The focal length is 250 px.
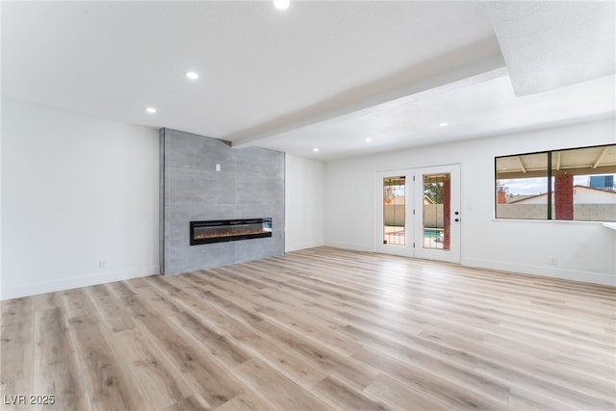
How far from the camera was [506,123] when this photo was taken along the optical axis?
409 centimetres

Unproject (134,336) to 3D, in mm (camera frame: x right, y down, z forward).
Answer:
(-1612, 1214, 2328)

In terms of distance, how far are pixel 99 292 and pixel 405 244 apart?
232 inches

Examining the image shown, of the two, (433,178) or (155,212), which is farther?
(433,178)

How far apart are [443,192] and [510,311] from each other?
313cm

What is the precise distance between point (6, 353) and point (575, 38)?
4865 millimetres

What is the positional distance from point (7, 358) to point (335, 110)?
4029mm

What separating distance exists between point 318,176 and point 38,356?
6.51m

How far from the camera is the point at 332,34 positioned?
1994 mm

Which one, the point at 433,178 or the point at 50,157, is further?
the point at 433,178

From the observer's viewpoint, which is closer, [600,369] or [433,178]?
[600,369]

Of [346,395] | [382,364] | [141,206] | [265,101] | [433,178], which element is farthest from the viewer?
[433,178]

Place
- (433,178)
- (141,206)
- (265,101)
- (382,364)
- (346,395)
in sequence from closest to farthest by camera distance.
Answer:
(346,395) → (382,364) → (265,101) → (141,206) → (433,178)

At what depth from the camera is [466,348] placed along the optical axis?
2.12 meters

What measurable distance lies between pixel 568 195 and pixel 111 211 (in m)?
7.63

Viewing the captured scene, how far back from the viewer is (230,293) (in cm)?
350

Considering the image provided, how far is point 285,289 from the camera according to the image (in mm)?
3658

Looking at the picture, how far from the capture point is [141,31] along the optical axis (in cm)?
197

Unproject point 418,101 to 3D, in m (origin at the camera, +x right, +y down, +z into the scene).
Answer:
(1.35, -1.27, 3.07)

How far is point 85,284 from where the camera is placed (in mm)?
3783

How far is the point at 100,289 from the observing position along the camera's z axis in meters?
3.66

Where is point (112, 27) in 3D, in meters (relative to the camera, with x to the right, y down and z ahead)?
(-1.50, -1.37, 1.92)

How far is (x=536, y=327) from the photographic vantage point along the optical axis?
2479 millimetres
